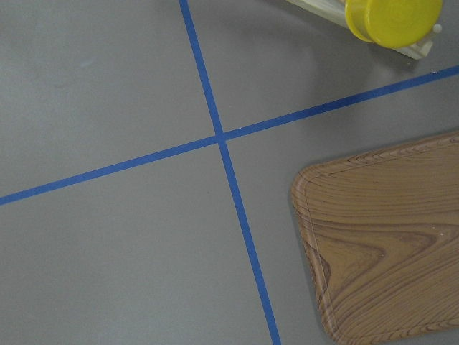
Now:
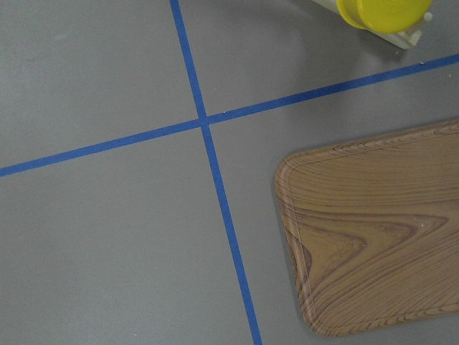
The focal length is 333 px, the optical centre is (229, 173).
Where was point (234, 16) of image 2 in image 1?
[247, 37]
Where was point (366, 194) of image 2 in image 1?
[383, 204]
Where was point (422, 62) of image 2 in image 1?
[434, 72]
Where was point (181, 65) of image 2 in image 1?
[198, 85]
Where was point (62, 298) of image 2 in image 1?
[91, 309]
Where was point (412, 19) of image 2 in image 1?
[420, 33]
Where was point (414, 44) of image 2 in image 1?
[425, 54]
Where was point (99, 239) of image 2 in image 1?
[124, 253]
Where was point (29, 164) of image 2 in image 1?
[59, 183]
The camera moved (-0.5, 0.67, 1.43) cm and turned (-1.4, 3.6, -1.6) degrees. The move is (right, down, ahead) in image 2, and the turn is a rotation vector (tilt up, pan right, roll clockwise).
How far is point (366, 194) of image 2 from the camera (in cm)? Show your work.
Match in image 1: (383, 204)
Lens distortion: small
Corrected for the turn = (383, 204) rotated by (1.4, -3.6, 1.6) degrees = (357, 199)
Parallax in x = 357 - 366 = -9 px, too small to triangulate
Depth ≈ 38.1 cm
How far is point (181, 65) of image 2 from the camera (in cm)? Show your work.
Match in image 1: (198, 85)
Lens distortion: small
Corrected for the turn = (198, 85) rotated by (1.4, -3.6, 1.6) degrees = (179, 74)
Parallax in y = 74 - 65 = 9 px, too small to triangulate
Depth ≈ 39.9 cm
